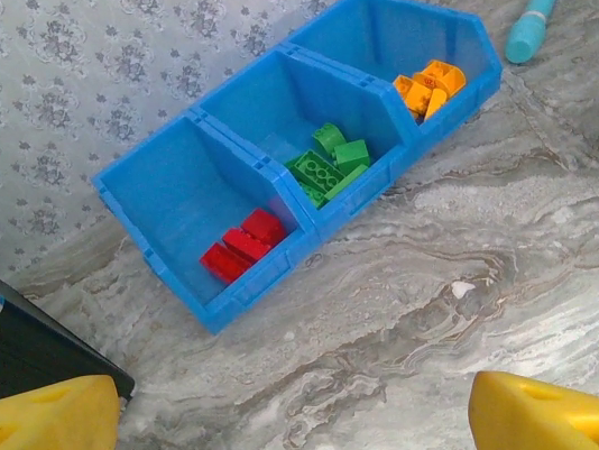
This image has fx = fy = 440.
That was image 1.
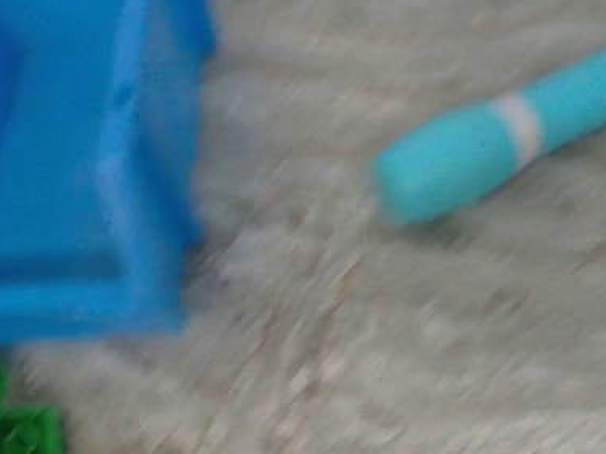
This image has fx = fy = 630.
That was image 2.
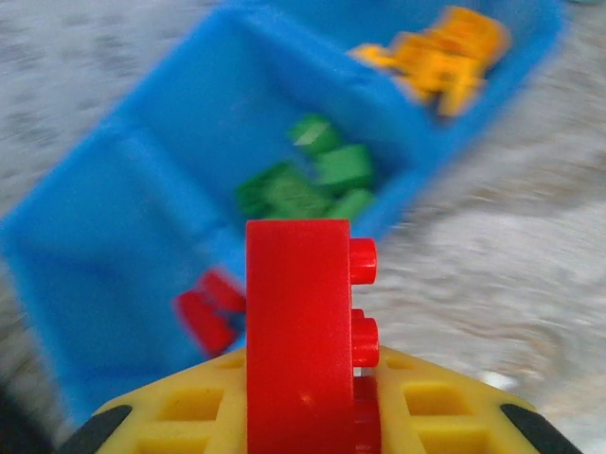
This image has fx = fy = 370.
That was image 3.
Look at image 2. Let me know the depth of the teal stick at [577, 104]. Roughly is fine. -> 31 centimeters
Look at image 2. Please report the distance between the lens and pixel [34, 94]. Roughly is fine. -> 40 centimeters
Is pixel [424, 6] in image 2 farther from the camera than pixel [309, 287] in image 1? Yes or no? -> no
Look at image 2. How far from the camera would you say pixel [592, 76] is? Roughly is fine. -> 31 centimeters
